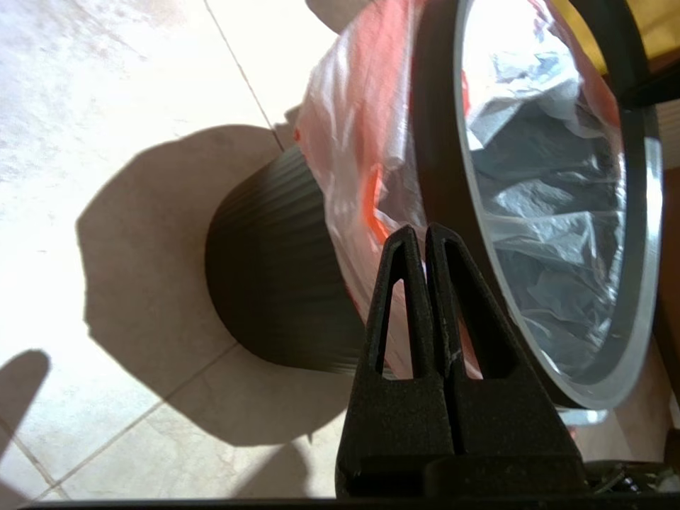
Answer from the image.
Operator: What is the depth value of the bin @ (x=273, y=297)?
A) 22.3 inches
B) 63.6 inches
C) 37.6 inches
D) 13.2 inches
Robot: D
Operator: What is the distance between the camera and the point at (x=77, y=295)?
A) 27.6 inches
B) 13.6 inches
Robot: B
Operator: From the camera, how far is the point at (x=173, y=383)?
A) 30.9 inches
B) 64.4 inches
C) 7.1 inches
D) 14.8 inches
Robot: D
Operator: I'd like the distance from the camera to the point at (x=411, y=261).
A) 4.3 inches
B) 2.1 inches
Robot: A
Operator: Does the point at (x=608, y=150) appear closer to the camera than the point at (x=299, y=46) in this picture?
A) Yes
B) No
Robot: A
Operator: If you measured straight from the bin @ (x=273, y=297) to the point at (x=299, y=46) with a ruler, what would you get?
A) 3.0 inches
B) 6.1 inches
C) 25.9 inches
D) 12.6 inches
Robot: D
